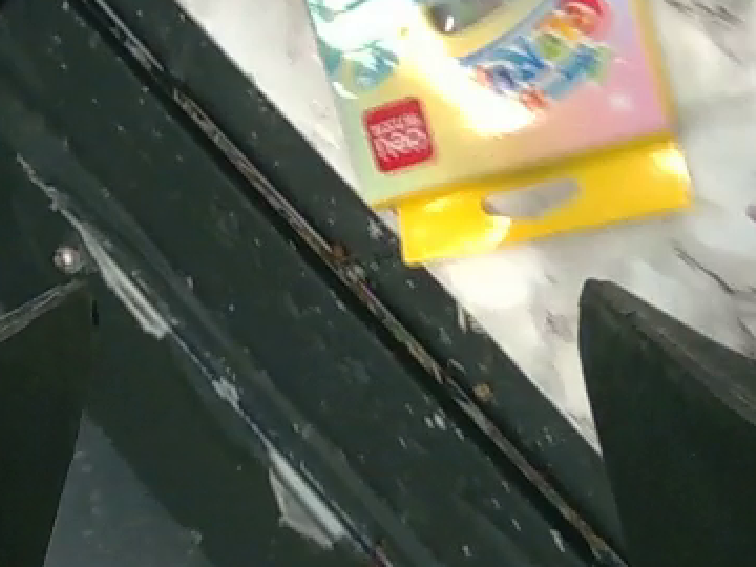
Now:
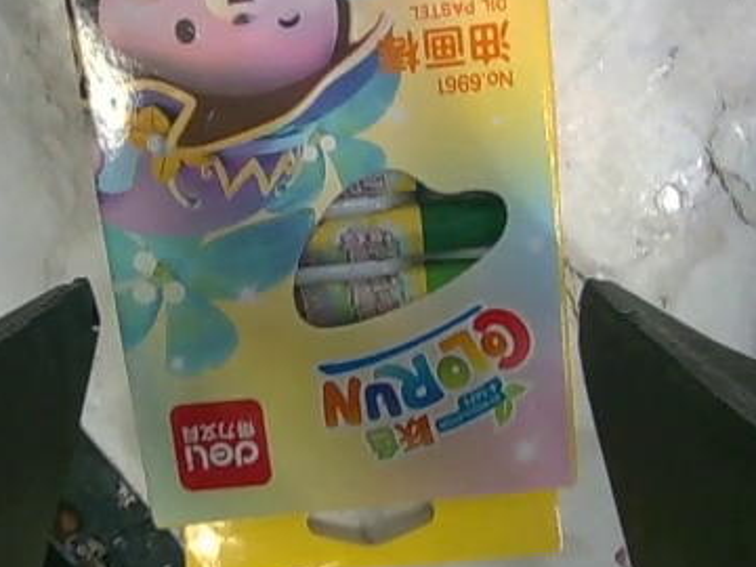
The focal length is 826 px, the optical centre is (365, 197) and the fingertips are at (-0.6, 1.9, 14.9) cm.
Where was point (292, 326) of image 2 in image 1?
[430, 37]
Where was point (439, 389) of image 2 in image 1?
[540, 62]
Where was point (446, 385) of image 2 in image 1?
[544, 57]
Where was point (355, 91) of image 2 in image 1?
out of view
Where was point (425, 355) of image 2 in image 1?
[524, 37]
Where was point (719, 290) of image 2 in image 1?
out of view
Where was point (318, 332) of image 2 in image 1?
[448, 38]
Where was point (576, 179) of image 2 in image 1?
out of view
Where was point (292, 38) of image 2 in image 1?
out of view
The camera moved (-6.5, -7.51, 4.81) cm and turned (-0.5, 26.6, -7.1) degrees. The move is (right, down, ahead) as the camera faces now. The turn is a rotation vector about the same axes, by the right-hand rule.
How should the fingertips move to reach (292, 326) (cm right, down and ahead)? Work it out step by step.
Match in image 1: (430, 37)
Lens distortion: small
Without the rotation = (430, 37) rotated by (0.5, -26.6, 7.1) degrees = (53, 3)
Disparity in y = 3 - 326 = -323 px
Pixels from centre = 3 - 197 = -194 px
Depth = (focal length * move down - pixels from centre * move ahead) / disparity = (826 * (-7.51) - (-194) * 4.81) / (-323) = (-6203.26 - (-933.14)) / (-323) = -5270.12 / (-323) = 16.3 cm
Right of the camera = (x - centre x) * depth / focal length = (292 - 365) * 16.3 / 826 = -1.4 cm
Down from the camera = (y - centre y) * depth / focal length = (326 - 197) * 16.3 / 826 = 2.5 cm
Offset = (right, down, depth) - fingertips = (-1.4, 2.5, 16.3) - (-0.6, 1.9, 14.9) = (-0.8, 0.6, 1.4) cm
Between the fingers? maybe
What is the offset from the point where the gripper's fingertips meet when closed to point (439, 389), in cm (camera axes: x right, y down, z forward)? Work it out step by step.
Match in image 1: (540, 62)
Lens distortion: small
Without the rotation = (540, 62) rotated by (0.5, -26.6, 7.1) degrees = (167, 52)
Disparity in y = 52 - 389 = -337 px
Pixels from centre = 52 - 197 = -145 px
Depth = (focal length * move down - pixels from centre * move ahead) / disparity = (826 * (-7.51) - (-145) * 4.81) / (-337) = (-6203.26 - (-697.45)) / (-337) = -5505.81 / (-337) = 16.3 cm
Right of the camera = (x - centre x) * depth / focal length = (439 - 365) * 16.3 / 826 = 1.5 cm
Down from the camera = (y - centre y) * depth / focal length = (389 - 197) * 16.3 / 826 = 3.8 cm
Offset = (right, down, depth) - fingertips = (1.5, 3.8, 16.3) - (-0.6, 1.9, 14.9) = (2.1, 1.9, 1.4) cm
Between the fingers? no
